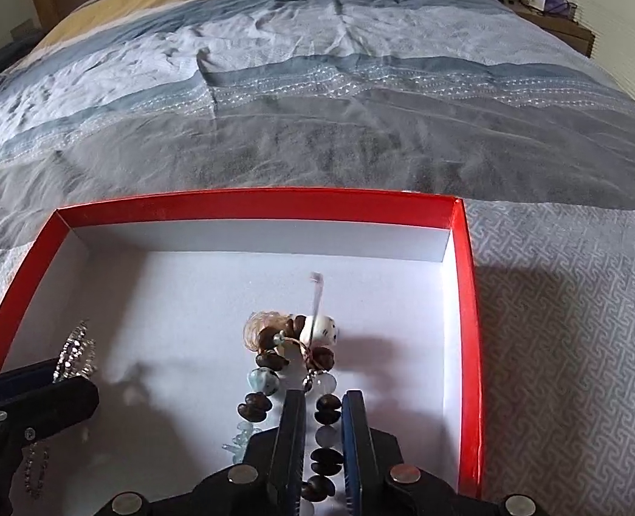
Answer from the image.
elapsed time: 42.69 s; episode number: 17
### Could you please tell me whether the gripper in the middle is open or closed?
The gripper is slightly open, with a narrow gap between its two black fingers.

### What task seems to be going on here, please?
The robot seems to be picking up or placing beaded jewellery in a shallow box.

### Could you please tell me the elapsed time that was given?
The elapsed time given is 42.69 s.

### Between the surface at <442, 337> and the red box at <253, 199>, what's the distance?
Approximately 0.094 m.

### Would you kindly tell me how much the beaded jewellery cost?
Sorry, I can't tell its price from the photo.

